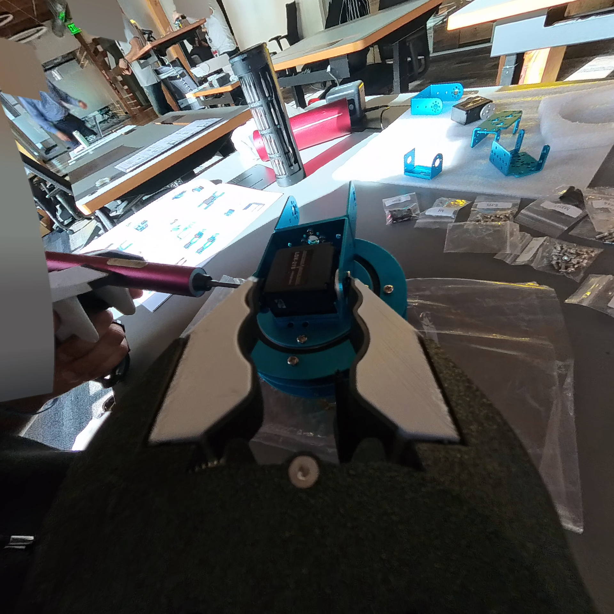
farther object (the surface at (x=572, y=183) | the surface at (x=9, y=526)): surface at (x=572, y=183)
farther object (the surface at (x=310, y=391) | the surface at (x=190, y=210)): surface at (x=190, y=210)
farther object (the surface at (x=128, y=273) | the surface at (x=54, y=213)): surface at (x=54, y=213)
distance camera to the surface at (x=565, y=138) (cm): 28
